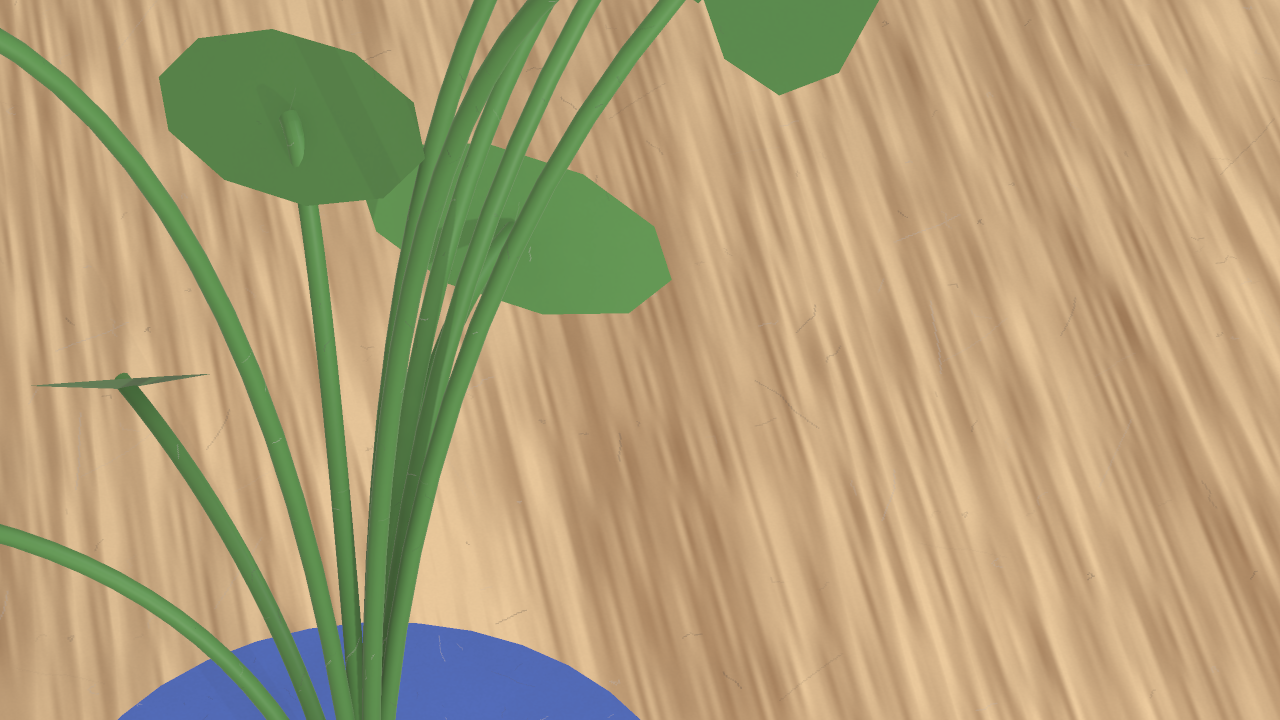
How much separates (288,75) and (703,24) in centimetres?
53.3

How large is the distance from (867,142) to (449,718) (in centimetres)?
39.0

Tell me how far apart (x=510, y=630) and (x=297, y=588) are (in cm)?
5.9

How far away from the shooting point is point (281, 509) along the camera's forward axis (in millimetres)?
1253

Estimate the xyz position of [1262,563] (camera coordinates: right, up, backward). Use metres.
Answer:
(0.167, -0.055, -1.235)

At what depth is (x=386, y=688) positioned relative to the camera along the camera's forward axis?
0.956 metres

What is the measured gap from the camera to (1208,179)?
1353 mm

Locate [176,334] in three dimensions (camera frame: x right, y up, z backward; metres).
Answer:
(-0.131, 0.007, -1.305)

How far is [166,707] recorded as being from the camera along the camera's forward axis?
3.358ft

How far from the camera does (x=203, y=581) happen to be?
123.2cm

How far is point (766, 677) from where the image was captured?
3.954 feet

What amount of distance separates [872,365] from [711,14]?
0.542 metres

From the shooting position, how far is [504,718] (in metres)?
1.020

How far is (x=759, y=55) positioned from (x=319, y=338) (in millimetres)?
172

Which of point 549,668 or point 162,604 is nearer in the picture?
point 162,604

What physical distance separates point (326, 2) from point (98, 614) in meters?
0.267

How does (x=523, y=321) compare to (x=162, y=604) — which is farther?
(x=523, y=321)

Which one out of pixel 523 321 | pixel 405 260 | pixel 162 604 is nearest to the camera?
pixel 405 260

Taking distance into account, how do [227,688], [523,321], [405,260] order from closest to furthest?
[405,260] → [227,688] → [523,321]

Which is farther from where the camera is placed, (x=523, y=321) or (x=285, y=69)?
(x=523, y=321)

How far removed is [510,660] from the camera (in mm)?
1034

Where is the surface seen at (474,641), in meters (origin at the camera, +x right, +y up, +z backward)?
(-0.037, -0.063, -1.038)

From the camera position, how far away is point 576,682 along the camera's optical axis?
40.49 inches
